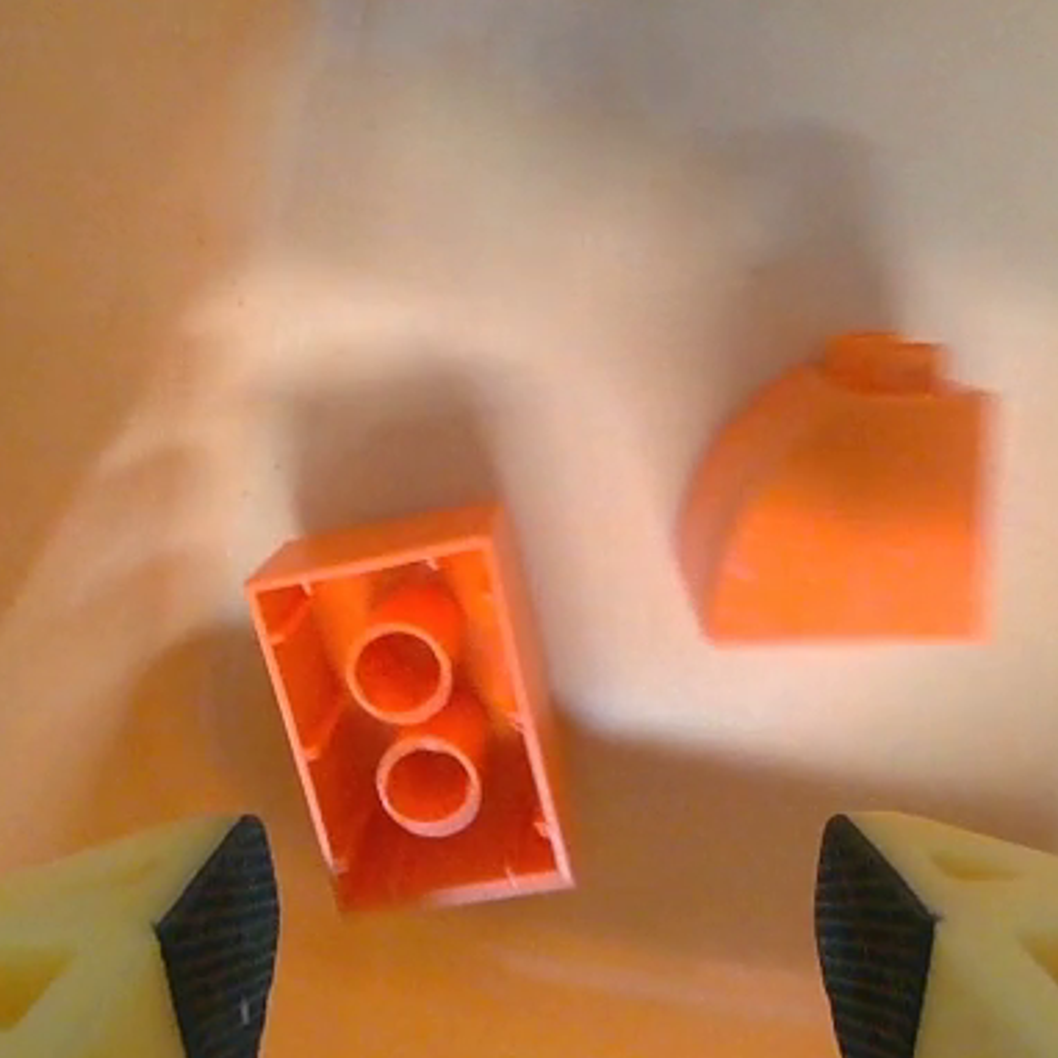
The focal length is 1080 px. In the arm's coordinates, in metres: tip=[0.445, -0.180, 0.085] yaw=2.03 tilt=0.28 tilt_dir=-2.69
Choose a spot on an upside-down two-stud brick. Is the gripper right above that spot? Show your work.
Upside-down two-stud brick: at (416, 704)
Where the gripper would land: (541, 679)
Error right in the image ≈ -0.016 m
Error up in the image ≈ -0.002 m
Image right, in the arm's axes = (cos(yaw), sin(yaw)) = (cos(2.03), sin(2.03)) = (-0.443, 0.896)
Image up, in the arm's axes = (-sin(yaw), cos(yaw)) = (-0.896, -0.443)
Move = error right × image right + error up × image up = -0.016 × (-0.443, 0.896) + (-0.002) × (-0.896, -0.443) = (0.009, -0.013) m
New position = tip + move = (0.445, -0.180) + (0.009, -0.013) = (0.454, -0.193) m
Length of the move = √(0.009² + (-0.013)²) = 0.016 m
Lined up (within 0.02 m)? 0.016 < 0.02, so yes
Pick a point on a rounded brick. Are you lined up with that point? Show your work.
Rounded brick: at (846, 497)
Where the gripper would land: (541, 679)
Error right in the image ≈ 0.033 m
Error up in the image ≈ 0.027 m
Image right, in the arm's axes = (cos(yaw), sin(yaw)) = (cos(2.03), sin(2.03)) = (-0.443, 0.896)
Image up, in the arm's axes = (-sin(yaw), cos(yaw)) = (-0.896, -0.443)
Move = error right × image right + error up × image up = 0.033 × (-0.443, 0.896) + 0.027 × (-0.896, -0.443) = (-0.039, 0.018) m
New position = tip + move = (0.445, -0.180) + (-0.039, 0.018) = (0.406, -0.162) m
Length of the move = √((-0.039)² + 0.018²) = 0.043 m
Lined up (within 0.02 m)? 0.043 ≥ 0.02, so no
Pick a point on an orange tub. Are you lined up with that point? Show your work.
Orange tub: at (45, 137)
Where the gripper would land: (541, 679)
Error right in the image ≈ -0.045 m
Error up in the image ≈ 0.065 m
Image right, in the arm's axes = (cos(yaw), sin(yaw)) = (cos(2.03), sin(2.03)) = (-0.443, 0.896)
Image up, in the arm's axes = (-sin(yaw), cos(yaw)) = (-0.896, -0.443)
Move = error right × image right + error up × image up = -0.045 × (-0.443, 0.896) + 0.065 × (-0.896, -0.443) = (-0.038, -0.069) m
New position = tip + move = (0.445, -0.180) + (-0.038, -0.069) = (0.407, -0.249) m
Length of the move = √((-0.038)² + (-0.069)²) = 0.079 m
Lined up (within 0.02 m)? 0.079 ≥ 0.02, so no
